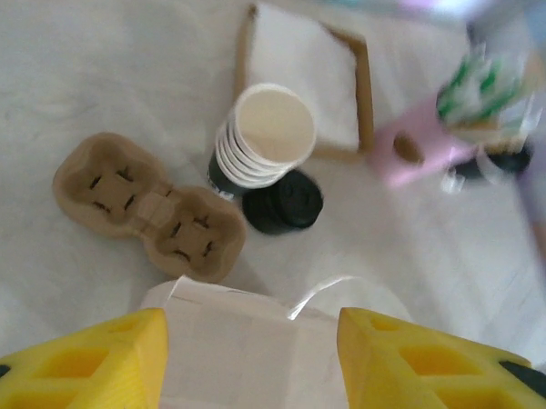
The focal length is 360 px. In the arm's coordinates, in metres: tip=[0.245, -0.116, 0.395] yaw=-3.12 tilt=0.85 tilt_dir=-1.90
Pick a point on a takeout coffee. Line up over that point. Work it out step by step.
Takeout coffee: pixel (282, 203)
Where the gripper would land: (136, 315)
Gap right in the image ≈ 0.159 m
Gap up in the image ≈ 0.135 m
Image right, in the arm's axes = (cos(yaw), sin(yaw)) = (cos(-3.12), sin(-3.12)) = (-1.000, -0.022)
Image up, in the arm's axes = (-sin(yaw), cos(yaw)) = (0.022, -1.000)
Move = gap right × image right + gap up × image up = 0.159 × (-1.000, -0.022) + 0.135 × (0.022, -1.000) = (-0.156, -0.138) m
Goal = tip + move = (0.245, -0.116) + (-0.156, -0.138) = (0.089, -0.254) m
Length of the move = √((-0.156)² + (-0.138)²) = 0.208 m
Already lined up (within 0.02 m)? 0.208 ≥ 0.02, so no
